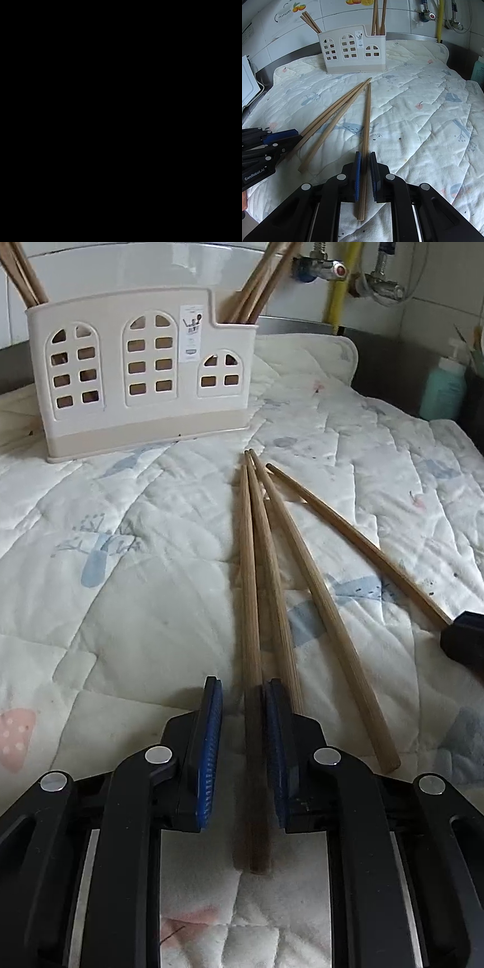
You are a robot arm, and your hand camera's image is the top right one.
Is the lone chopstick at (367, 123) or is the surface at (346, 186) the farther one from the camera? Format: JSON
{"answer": "lone chopstick at (367, 123)"}
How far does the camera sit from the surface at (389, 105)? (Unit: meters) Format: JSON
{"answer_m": 0.18}
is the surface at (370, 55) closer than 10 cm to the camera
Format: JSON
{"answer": false}
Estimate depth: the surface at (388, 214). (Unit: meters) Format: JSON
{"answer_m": 0.08}
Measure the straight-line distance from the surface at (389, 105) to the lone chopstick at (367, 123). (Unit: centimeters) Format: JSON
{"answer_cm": 5}
